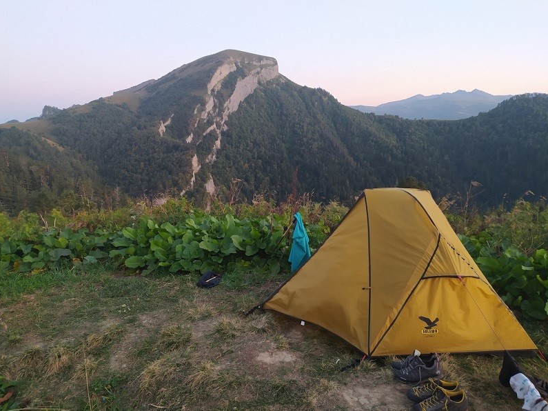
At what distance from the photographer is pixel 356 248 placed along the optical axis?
358cm

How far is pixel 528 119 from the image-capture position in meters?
73.2

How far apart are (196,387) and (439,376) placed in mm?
1974

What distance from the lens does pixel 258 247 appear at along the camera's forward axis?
17.5 ft

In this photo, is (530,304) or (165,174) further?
(165,174)

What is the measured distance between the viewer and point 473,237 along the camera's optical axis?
17.9 ft

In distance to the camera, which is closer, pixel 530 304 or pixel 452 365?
pixel 452 365

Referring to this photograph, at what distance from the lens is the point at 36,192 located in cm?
4188

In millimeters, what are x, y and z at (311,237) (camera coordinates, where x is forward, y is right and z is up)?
(5743, 655, -556)

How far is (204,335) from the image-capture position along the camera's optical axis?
354 centimetres

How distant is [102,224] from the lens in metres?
6.73

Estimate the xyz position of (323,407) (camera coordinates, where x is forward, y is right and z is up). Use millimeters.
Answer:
(2502, 374, -1524)

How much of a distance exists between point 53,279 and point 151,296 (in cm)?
166

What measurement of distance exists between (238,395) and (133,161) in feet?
279

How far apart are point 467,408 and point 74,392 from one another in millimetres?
3128

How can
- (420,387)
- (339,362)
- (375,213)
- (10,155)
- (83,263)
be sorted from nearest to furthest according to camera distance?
1. (420,387)
2. (339,362)
3. (375,213)
4. (83,263)
5. (10,155)

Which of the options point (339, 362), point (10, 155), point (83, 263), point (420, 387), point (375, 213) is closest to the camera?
point (420, 387)

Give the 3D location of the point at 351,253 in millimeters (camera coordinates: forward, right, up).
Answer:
(3585, 840, -518)

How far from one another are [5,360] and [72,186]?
5192 cm

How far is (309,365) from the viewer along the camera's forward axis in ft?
9.94

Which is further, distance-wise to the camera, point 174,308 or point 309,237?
point 309,237

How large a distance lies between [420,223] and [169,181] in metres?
68.5

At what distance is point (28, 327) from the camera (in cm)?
383
